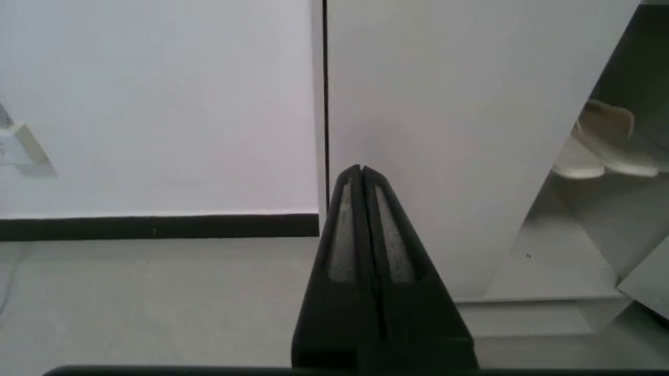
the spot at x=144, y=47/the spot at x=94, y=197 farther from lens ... spot at x=94, y=197
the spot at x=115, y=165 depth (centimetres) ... 70.2
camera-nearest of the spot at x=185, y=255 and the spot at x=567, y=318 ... spot at x=567, y=318
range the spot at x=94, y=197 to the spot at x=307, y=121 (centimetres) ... 51.7
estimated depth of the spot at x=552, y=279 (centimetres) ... 58.5
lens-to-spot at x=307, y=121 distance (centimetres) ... 64.8
